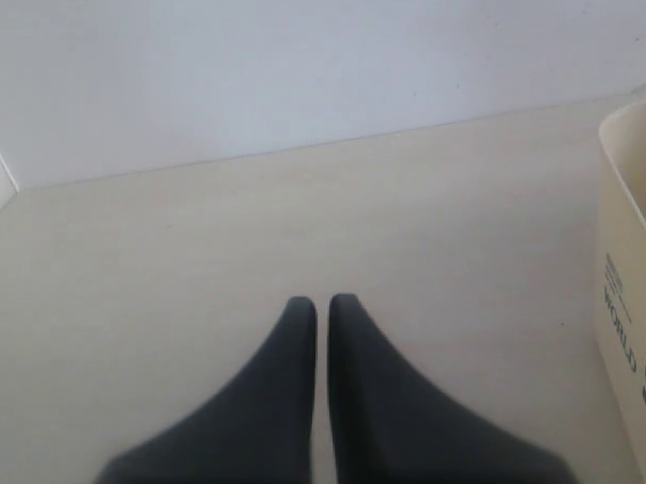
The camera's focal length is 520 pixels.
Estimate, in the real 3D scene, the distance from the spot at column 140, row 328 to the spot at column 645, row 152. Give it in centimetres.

~39.1 centimetres.

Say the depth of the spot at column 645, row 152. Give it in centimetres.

~32.1 centimetres.

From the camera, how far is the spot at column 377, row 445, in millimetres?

~63 millimetres.

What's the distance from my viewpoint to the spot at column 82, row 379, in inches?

~16.1 inches.

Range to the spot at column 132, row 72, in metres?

~0.640 metres.

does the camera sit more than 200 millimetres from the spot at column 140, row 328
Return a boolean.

True

